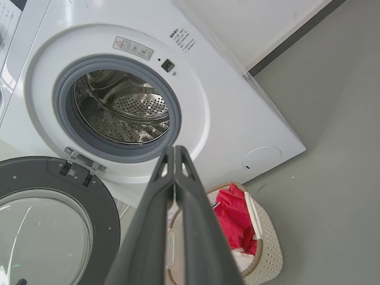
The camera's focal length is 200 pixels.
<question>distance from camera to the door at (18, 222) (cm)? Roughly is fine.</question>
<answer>44</answer>
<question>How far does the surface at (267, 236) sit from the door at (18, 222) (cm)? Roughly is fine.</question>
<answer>61</answer>
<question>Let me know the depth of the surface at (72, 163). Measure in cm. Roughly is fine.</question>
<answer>57</answer>
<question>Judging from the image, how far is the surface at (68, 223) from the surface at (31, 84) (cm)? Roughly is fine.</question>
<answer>38</answer>
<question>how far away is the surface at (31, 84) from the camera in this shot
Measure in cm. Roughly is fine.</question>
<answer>44</answer>
